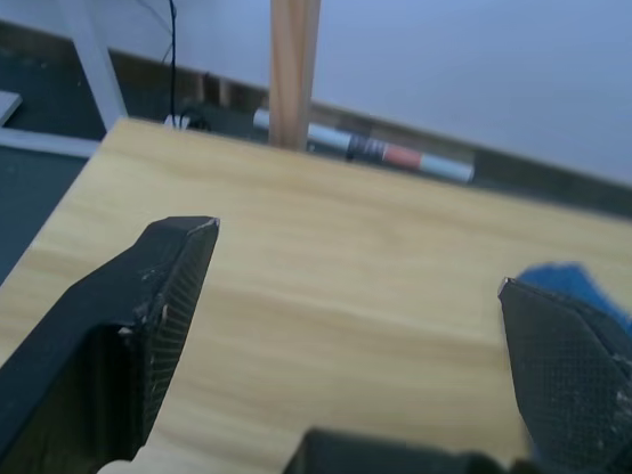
<question>Give me the depth of the point at column 153, row 318.</question>
<answer>6.3 centimeters</answer>
<question>Give me the depth of the point at column 406, row 181.</question>
<answer>29.8 centimeters</answer>
<question>Give me the depth of the point at column 153, row 335.</question>
<answer>6.4 centimeters</answer>
